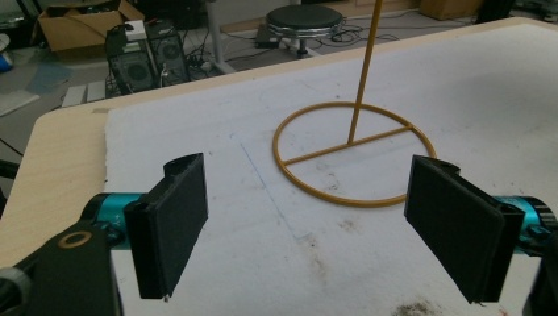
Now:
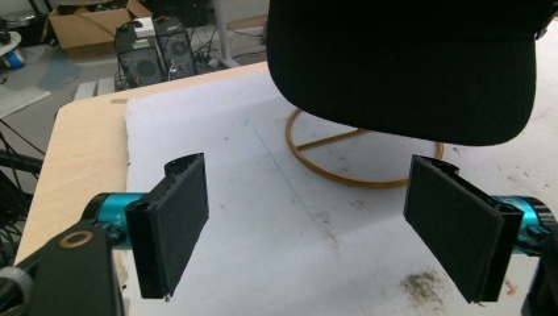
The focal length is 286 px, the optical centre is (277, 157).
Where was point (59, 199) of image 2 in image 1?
[29, 220]
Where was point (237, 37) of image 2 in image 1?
[230, 40]
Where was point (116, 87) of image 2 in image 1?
[106, 91]
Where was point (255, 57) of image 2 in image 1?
[249, 60]
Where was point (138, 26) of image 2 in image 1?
[129, 29]
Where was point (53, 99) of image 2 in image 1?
[41, 103]
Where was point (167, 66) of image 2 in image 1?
[159, 70]
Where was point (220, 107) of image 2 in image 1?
[205, 118]
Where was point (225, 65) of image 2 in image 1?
[218, 68]
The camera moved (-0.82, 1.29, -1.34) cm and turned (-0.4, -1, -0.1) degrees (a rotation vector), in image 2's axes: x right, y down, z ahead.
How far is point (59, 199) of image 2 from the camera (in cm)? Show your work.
Match in image 1: (29, 220)
Lens distortion: small
Corrected for the turn = (29, 220) rotated by (0.4, 1, 0.1) degrees = (38, 217)
Disparity in x = 38 − 59 = -21 px
Pixels from centre = 38 − 277 = -239 px
Depth = (focal length × move right − pixels from centre × move ahead) ÷ disparity = (286 × (-0.82) − (-239) × (-1.34)) ÷ (-21) = (-234.52 − 320.26) ÷ (-21) = -554.78 ÷ (-21) = 26.4 cm
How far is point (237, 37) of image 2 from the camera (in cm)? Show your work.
Match in image 1: (230, 40)
Lens distortion: small
Corrected for the turn = (230, 40) rotated by (0.4, 1, 0.1) degrees = (235, 38)
Disparity in x = 235 − 237 = -2 px, too small to triangulate
Depth ≈ 234.4 cm
